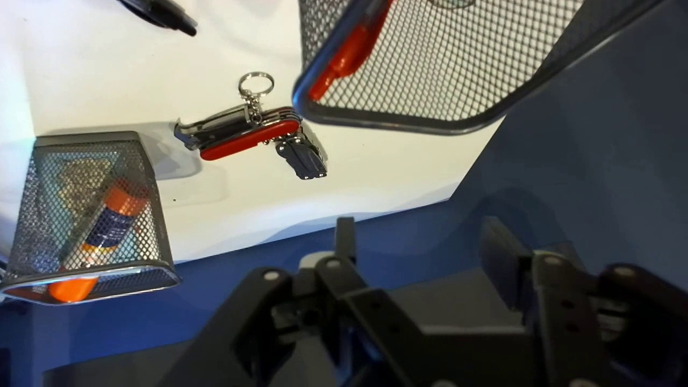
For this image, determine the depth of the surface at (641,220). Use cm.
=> 67.2 centimetres
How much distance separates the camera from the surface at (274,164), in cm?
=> 41.8 centimetres
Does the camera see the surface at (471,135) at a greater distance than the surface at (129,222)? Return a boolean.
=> True
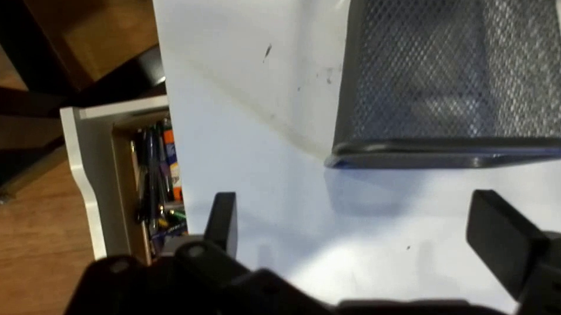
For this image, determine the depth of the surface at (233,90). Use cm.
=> 25.8 centimetres
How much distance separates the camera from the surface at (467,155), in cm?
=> 15.2 centimetres
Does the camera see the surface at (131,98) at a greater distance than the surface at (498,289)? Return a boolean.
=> True
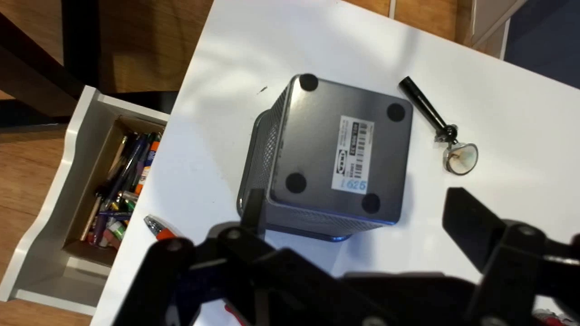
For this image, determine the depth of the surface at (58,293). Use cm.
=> 49.7 centimetres
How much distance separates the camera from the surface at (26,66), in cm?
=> 56.6 centimetres
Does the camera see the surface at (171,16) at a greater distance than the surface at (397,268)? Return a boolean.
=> True
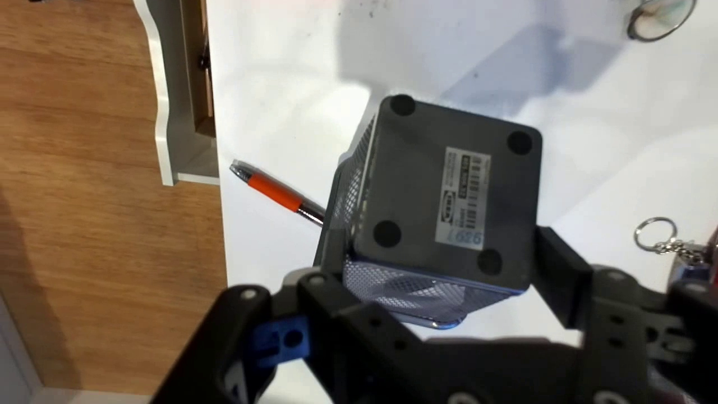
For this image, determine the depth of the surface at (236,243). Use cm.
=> 32.8 centimetres
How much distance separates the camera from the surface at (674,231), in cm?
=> 27.8 centimetres
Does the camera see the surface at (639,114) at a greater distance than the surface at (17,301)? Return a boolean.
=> False
